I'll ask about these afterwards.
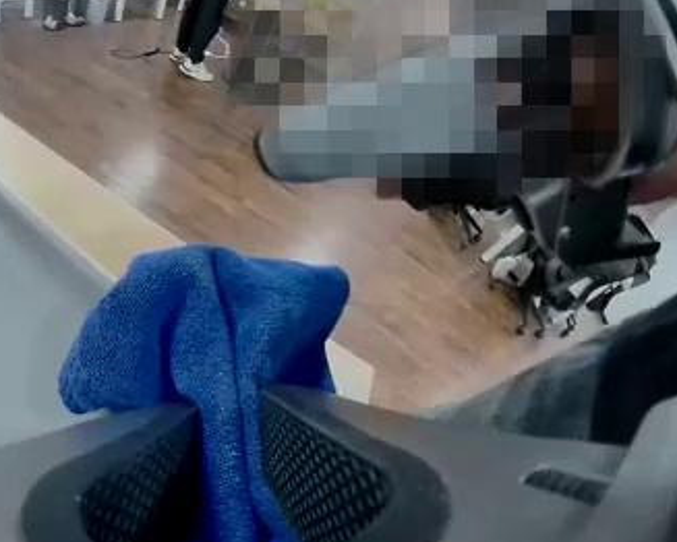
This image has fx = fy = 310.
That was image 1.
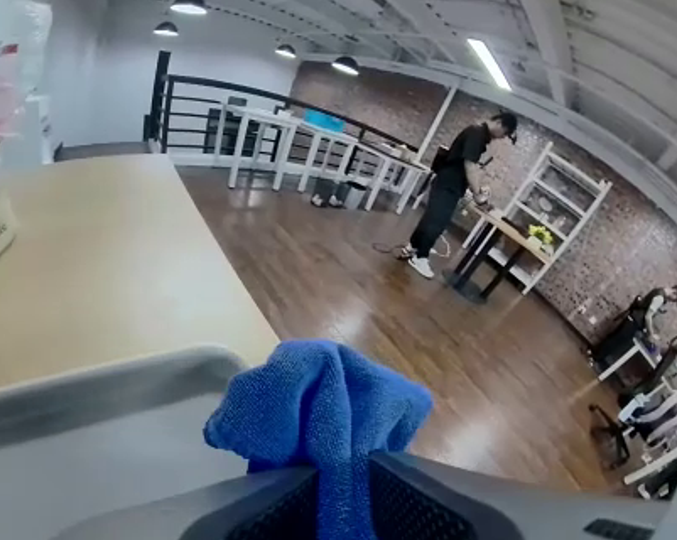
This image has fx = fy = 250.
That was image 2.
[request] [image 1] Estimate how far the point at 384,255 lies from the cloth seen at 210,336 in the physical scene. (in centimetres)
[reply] 184.5 cm
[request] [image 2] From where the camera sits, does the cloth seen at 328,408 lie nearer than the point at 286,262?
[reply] Yes
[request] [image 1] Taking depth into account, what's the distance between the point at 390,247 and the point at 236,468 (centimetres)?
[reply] 196.5 cm
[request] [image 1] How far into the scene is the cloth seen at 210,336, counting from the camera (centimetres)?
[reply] 9.7 cm
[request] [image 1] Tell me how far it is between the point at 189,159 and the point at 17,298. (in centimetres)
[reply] 153.7 cm
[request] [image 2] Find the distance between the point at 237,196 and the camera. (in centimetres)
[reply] 239.2 cm
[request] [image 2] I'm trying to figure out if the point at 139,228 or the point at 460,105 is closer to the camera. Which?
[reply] The point at 139,228
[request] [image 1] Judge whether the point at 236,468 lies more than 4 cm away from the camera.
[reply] Yes
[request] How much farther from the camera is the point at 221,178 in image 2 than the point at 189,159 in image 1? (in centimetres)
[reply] 131.7 cm
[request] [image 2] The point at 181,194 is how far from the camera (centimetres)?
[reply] 35.4 cm
